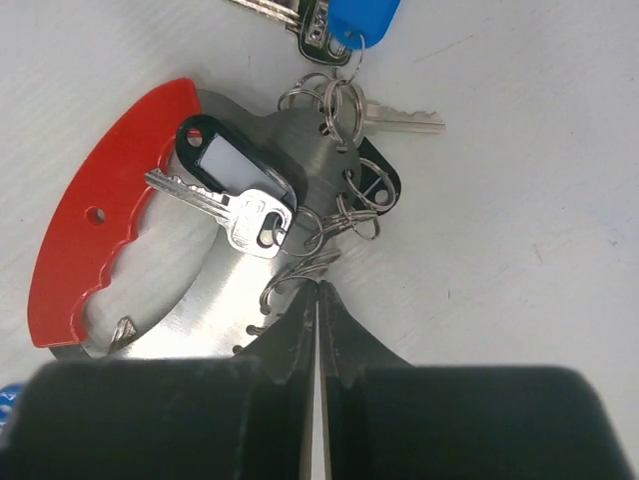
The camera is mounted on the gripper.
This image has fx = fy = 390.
Horizontal alignment with the curved red tag at (94, 222) requires moving which way, left or right?

Should be left.

Along the line the hand is pointing, how far ahead of the fingertips does the curved red tag at (94, 222) lie?

That'd be 1.4 centimetres.

Give the distance from the end effector fingertips to the blue tag at (353, 19).

The fingertips are 9.5 centimetres from the blue tag at (353, 19).

